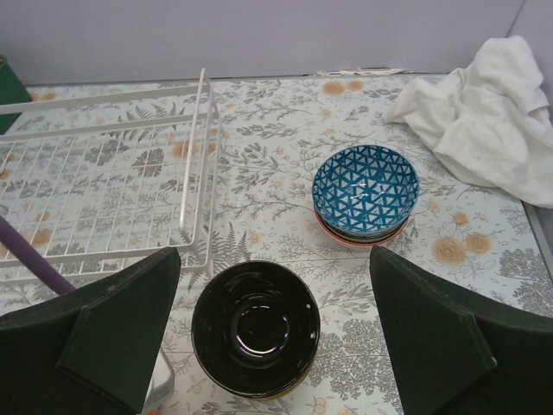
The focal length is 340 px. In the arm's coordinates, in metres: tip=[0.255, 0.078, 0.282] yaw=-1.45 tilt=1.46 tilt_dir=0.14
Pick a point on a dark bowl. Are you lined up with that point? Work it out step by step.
Dark bowl: pixel (256, 328)
Spot straight below the gripper: (294, 348)
Offset right in the picture ≈ -0.039 m
Offset up in the picture ≈ 0.022 m
Picture right, in the arm's axes = (cos(yaw), sin(yaw)) = (cos(-1.45), sin(-1.45)) = (0.121, -0.993)
Picture up, in the arm's axes = (-sin(yaw), cos(yaw)) = (0.993, 0.121)
Move = offset right · picture right + offset up · picture up = -0.039 · (0.121, -0.993) + 0.022 · (0.993, 0.121) = (0.017, 0.041) m
New position = tip + move = (0.255, 0.078) + (0.017, 0.041) = (0.272, 0.119) m
Distance to move = √(0.017² + 0.041²) = 0.044 m
Lined up (within 0.02 m)? 0.044 ≥ 0.02, so no
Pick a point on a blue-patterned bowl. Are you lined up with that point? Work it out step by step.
Blue-patterned bowl: pixel (365, 190)
Spot straight below the gripper: (294, 348)
Offset right in the picture ≈ 0.093 m
Offset up in the picture ≈ 0.194 m
Picture right, in the arm's axes = (cos(yaw), sin(yaw)) = (cos(-1.45), sin(-1.45)) = (0.121, -0.993)
Picture up, in the arm's axes = (-sin(yaw), cos(yaw)) = (0.993, 0.121)
Move = offset right · picture right + offset up · picture up = 0.093 · (0.121, -0.993) + 0.194 · (0.993, 0.121) = (0.204, -0.069) m
New position = tip + move = (0.255, 0.078) + (0.204, -0.069) = (0.459, 0.009) m
Distance to move = √(0.204² + (-0.069)²) = 0.215 m
Lined up (within 0.02 m)? 0.215 ≥ 0.02, so no
